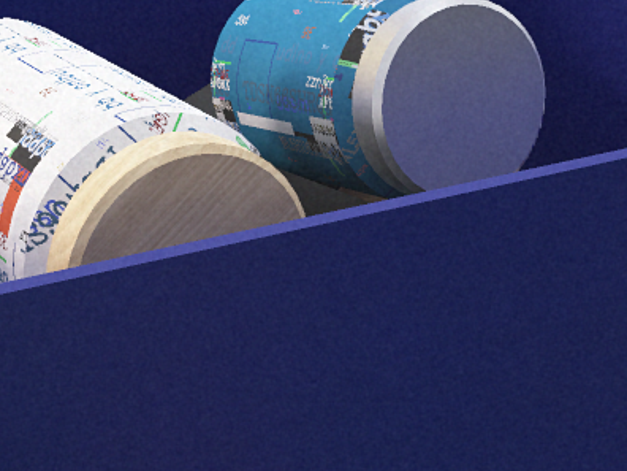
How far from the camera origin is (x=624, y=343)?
1.481 ft

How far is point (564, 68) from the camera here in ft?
2.362

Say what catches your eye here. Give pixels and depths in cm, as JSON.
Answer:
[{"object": "jar", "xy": [379, 84], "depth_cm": 50.4}]

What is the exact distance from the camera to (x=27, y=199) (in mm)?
426

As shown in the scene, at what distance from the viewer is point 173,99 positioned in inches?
17.77

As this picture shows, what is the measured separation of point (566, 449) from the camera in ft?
1.490

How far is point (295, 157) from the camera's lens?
1.829ft

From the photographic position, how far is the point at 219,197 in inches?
16.61

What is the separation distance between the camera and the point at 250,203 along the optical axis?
1.401 feet
